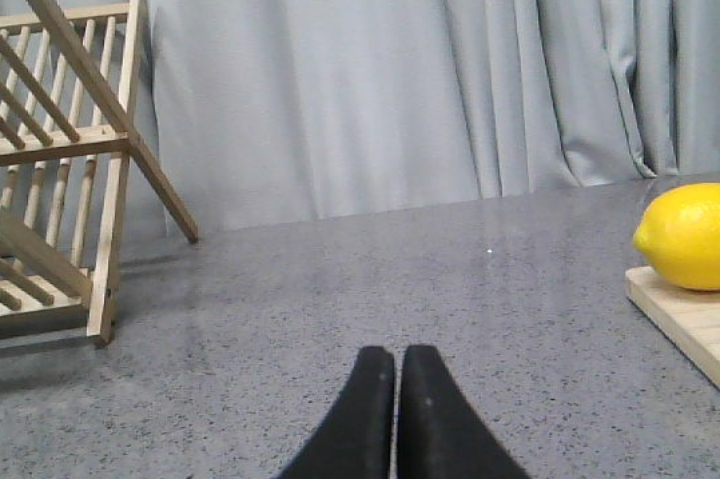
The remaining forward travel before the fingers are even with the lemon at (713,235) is 24.2 centimeters.
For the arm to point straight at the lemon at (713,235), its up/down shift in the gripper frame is 7.4 centimeters down.
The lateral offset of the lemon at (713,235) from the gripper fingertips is 18.0 centimeters right.
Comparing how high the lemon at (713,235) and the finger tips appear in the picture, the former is higher.
